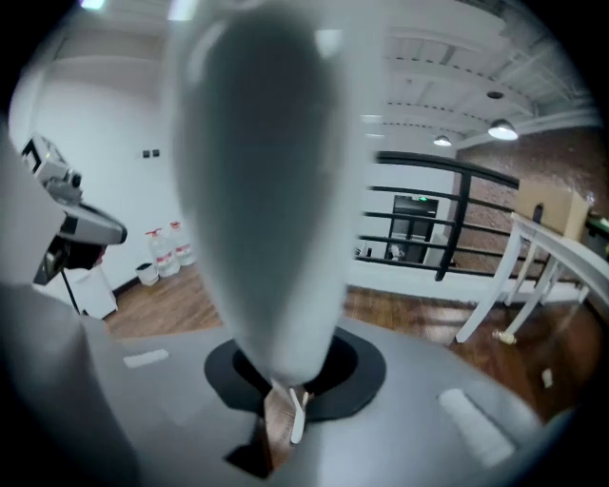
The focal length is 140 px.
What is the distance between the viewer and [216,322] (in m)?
0.798

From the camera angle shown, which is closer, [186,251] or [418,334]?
[418,334]

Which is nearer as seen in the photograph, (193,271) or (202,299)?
(202,299)

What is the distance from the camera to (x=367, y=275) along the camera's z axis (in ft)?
3.429

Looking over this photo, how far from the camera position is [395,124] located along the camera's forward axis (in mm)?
3778

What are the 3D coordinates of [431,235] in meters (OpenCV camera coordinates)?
(5.461, -0.200, 4.785)

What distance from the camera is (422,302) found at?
81.8 centimetres

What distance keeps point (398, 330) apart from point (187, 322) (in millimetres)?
1371

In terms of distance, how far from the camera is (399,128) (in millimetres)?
3800

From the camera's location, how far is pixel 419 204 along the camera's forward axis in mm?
4646

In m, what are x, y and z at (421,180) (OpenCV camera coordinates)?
(4.438, -2.220, 4.163)

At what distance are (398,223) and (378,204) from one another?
51.28 inches

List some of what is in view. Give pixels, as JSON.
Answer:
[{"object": "broom handle", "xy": [263, 189]}]

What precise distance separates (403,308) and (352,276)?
1.477 ft

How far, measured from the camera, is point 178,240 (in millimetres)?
1398

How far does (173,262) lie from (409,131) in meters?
7.190

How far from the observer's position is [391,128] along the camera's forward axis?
154.20 inches
